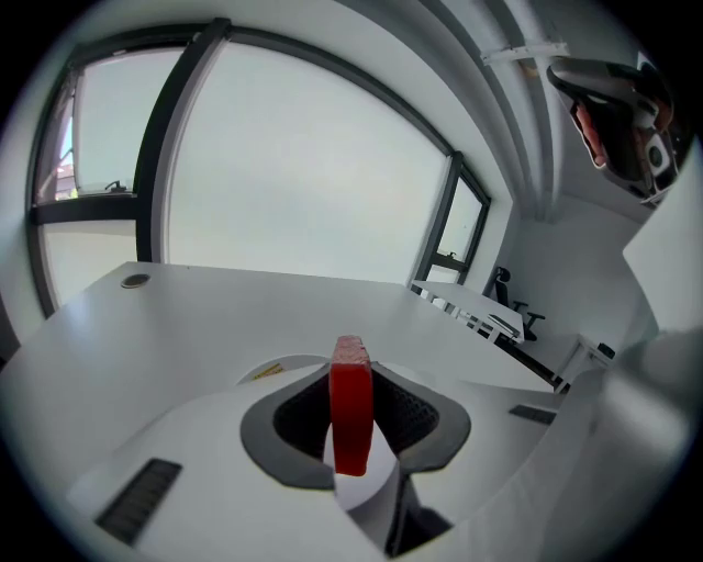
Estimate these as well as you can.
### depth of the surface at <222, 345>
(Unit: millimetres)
217 mm.

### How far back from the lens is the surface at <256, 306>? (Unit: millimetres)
328 mm.

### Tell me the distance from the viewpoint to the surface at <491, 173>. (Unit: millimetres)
992 mm.

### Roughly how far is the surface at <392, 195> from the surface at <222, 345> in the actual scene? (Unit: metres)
1.064 m.

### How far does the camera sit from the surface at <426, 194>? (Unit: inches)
42.2 in.

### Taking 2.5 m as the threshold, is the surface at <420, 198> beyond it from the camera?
No.

